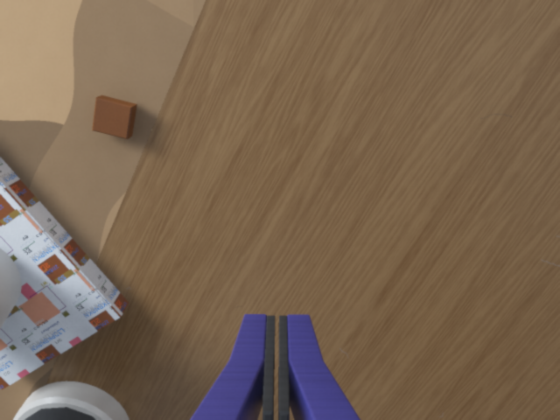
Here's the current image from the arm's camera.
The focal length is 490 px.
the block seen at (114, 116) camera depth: 30.0 cm
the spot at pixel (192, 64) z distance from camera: 30.0 cm
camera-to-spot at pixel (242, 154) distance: 31.9 cm
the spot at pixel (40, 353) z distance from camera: 35.4 cm
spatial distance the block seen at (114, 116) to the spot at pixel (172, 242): 9.4 cm
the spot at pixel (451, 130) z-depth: 31.1 cm
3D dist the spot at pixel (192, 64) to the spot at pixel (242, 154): 6.4 cm
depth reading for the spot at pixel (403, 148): 31.6 cm
